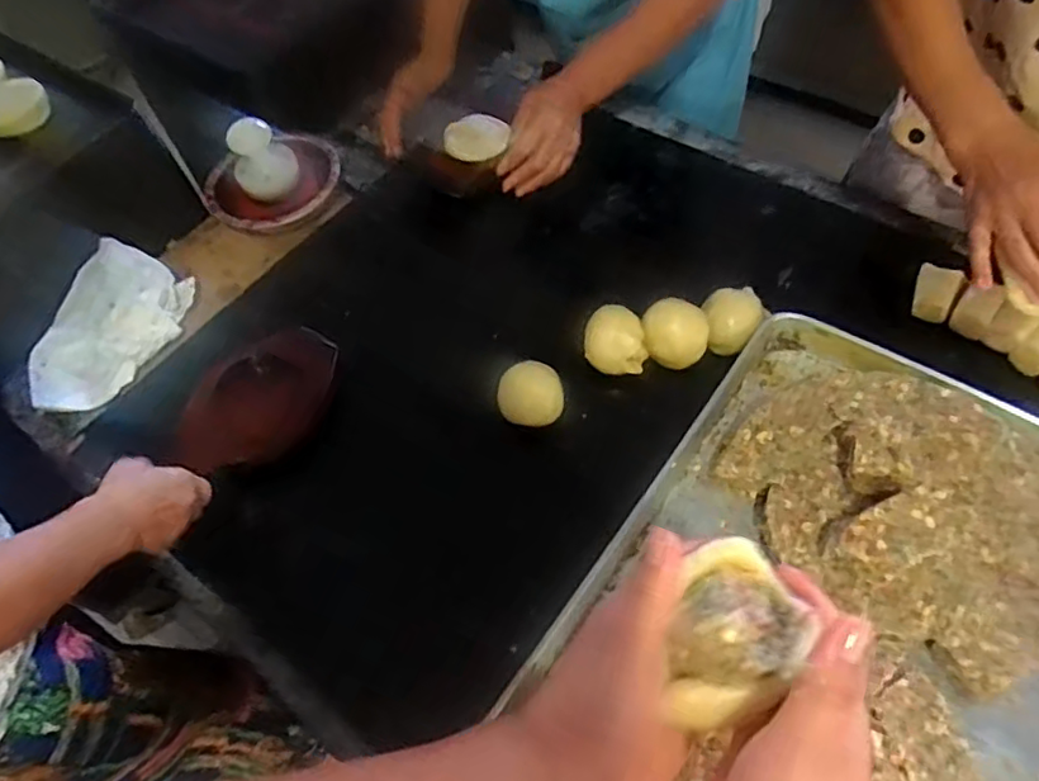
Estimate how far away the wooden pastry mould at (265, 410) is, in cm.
80.3
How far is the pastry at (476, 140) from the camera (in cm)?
102.4
